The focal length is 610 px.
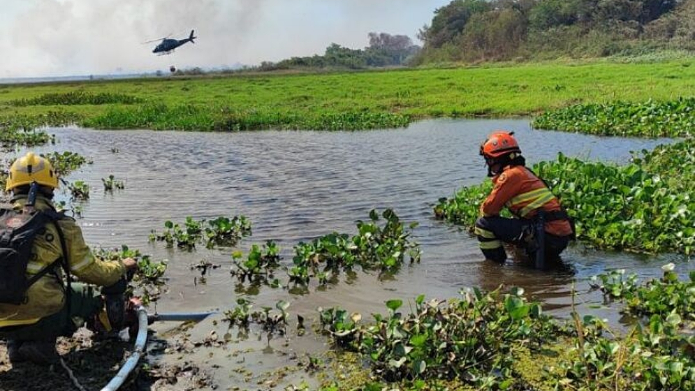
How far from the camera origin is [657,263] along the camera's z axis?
24.3ft

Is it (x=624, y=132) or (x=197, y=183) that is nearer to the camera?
(x=197, y=183)

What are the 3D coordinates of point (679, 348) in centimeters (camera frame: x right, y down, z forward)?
(254, 117, 464)

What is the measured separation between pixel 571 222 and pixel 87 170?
13.1 metres

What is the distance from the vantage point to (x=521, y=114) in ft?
84.0

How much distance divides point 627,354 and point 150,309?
15.5 ft

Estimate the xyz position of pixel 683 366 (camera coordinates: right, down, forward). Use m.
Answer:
(2.32, 1.18, 4.19)

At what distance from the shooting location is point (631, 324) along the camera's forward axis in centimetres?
568

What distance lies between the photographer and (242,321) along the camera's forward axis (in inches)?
237

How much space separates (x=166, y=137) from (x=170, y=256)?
15.8m

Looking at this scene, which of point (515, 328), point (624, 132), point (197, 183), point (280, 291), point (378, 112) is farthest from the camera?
point (378, 112)

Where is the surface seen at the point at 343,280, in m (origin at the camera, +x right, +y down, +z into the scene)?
(-0.05, 1.03, 7.38)

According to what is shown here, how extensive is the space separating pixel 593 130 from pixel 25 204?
688 inches

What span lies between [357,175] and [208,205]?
3.80 m

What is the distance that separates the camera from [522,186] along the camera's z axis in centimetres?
739

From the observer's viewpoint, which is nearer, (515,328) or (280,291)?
(515,328)

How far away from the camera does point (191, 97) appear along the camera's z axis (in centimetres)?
3900

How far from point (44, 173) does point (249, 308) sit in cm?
227

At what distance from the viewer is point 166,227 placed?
9.52 m

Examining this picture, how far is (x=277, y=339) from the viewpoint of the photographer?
18.6 ft

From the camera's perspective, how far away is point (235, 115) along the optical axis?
2677 cm

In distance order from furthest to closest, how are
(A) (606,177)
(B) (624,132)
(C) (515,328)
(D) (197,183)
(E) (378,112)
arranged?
(E) (378,112), (B) (624,132), (D) (197,183), (A) (606,177), (C) (515,328)

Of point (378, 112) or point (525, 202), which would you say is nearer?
point (525, 202)
